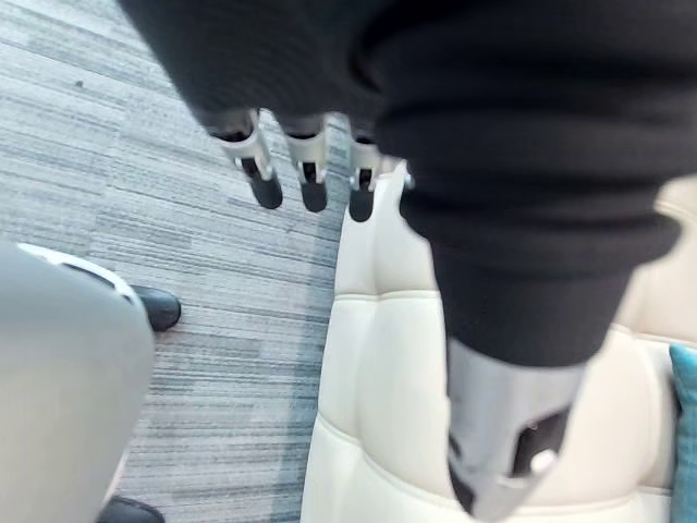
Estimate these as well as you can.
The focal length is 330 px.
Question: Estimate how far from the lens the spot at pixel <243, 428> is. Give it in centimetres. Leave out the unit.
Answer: 54.7

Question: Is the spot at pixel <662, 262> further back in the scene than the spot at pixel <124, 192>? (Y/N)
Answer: N

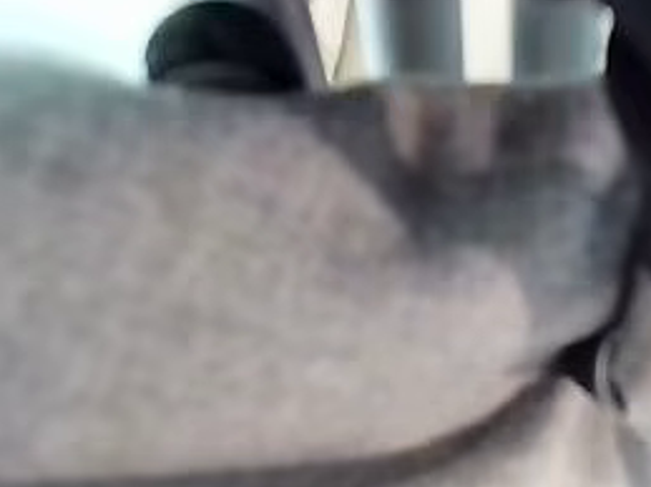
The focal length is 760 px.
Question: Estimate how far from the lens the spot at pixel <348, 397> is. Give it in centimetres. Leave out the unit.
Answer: 9.3

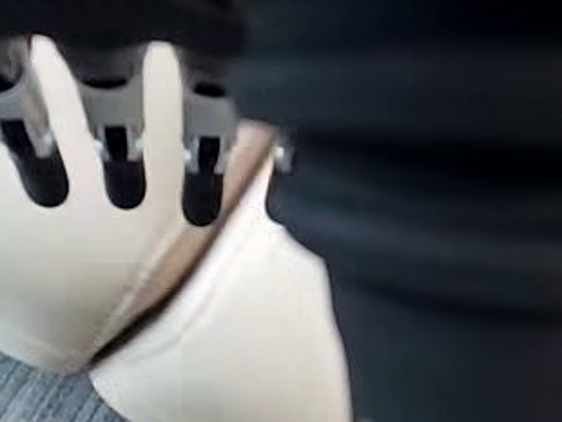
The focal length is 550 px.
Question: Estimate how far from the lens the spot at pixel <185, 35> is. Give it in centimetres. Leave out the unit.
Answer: 6.5

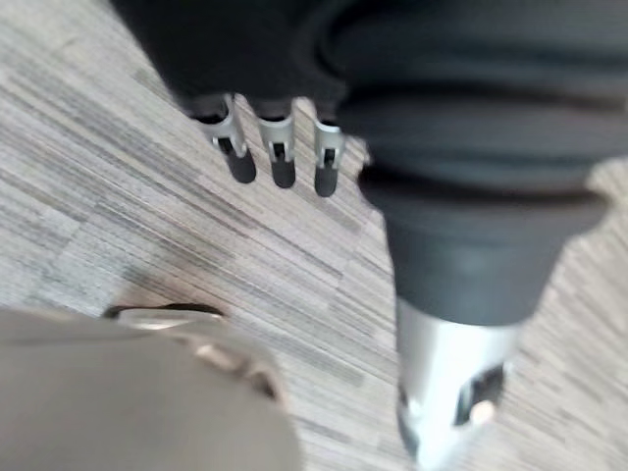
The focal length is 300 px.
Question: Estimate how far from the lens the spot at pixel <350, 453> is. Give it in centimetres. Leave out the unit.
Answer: 63.9

